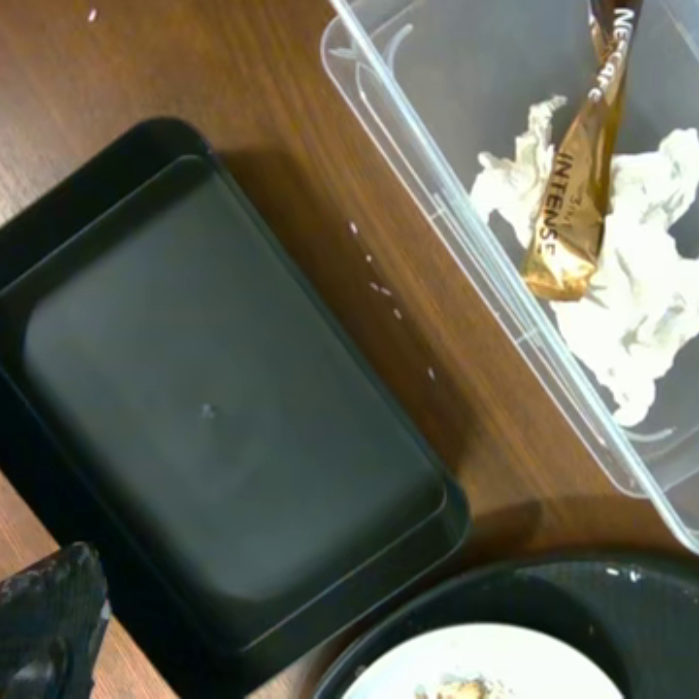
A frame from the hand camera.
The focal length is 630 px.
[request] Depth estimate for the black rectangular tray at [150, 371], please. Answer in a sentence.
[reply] I'd estimate 35.8 cm.
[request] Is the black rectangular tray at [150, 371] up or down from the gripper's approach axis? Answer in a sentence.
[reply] Move the gripper down.
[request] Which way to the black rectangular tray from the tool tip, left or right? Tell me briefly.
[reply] From what I can see, left.
